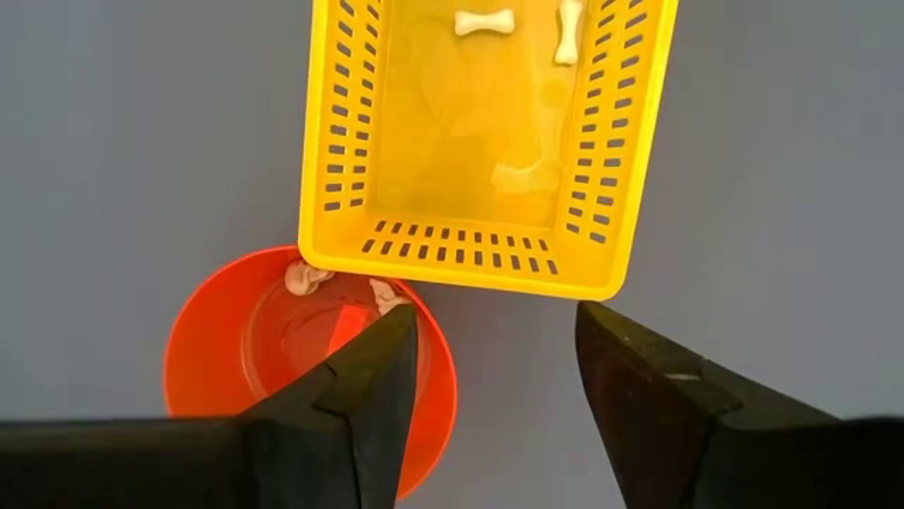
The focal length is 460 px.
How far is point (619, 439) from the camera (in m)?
0.09
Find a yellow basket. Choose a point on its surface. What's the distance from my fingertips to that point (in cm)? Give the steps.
Where the fingertips would meet: at (495, 331), depth ≈ 10.9 cm
Yellow basket: at (480, 142), depth ≈ 20.3 cm
Forward = object depth - fingertip depth = 20.3 - 10.9 = 9.4 cm
Right of the fingertips ≈ 0.3 cm
Down from the fingertips ≈ -6.7 cm
Straight-line distance = √(forward² + right² + down²) = √(9.4² + 0.3² + (-6.7)²) = 11.5 cm
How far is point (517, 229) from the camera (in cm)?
20.7
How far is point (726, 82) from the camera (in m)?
0.20
